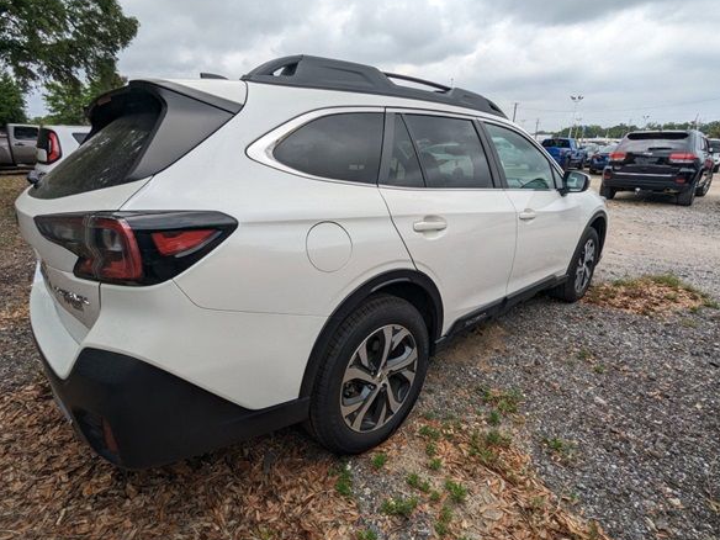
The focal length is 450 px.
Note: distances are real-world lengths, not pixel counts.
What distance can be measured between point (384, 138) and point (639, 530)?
6.98 feet

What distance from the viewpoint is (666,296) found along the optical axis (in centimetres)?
474

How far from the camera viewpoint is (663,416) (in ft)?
9.04

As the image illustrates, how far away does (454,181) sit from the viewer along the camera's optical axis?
2655mm

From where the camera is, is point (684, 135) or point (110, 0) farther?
point (110, 0)

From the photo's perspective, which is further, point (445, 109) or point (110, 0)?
point (110, 0)

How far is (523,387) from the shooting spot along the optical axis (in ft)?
9.82

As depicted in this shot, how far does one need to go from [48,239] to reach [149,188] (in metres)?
0.52

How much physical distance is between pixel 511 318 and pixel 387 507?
2.50m

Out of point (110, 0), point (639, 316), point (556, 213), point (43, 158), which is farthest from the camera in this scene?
point (110, 0)

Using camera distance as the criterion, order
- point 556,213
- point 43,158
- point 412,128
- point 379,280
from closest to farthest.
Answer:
point 379,280 → point 412,128 → point 556,213 → point 43,158

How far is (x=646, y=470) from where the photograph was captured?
2301 millimetres

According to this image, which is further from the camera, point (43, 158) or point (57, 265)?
point (43, 158)

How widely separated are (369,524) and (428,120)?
2.11 meters

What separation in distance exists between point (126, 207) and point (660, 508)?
8.46ft

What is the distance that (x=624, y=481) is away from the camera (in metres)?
2.22

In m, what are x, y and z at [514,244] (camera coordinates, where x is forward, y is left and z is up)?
(3.04, -1.04, 0.17)

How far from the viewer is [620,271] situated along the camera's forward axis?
18.5ft

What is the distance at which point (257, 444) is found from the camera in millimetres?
2326

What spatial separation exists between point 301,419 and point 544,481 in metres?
1.25

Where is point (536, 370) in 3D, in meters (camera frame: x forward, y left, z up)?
(3.22, -1.27, -0.72)

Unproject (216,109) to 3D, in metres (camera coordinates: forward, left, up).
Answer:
(1.71, 0.55, 0.62)

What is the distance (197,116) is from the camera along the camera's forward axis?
5.46 ft
